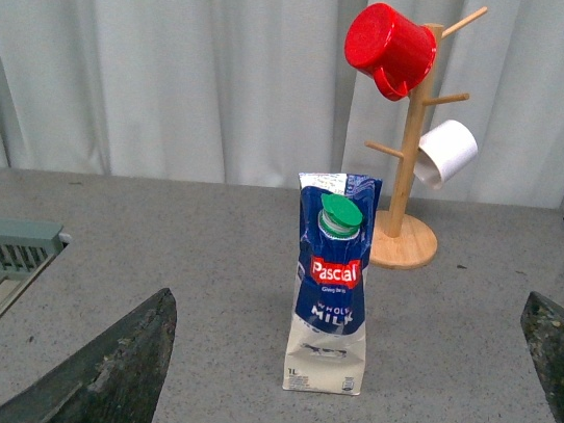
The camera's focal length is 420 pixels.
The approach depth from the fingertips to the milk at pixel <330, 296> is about 15.7 cm.
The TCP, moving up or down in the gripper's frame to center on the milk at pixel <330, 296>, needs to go 12.2 cm down.
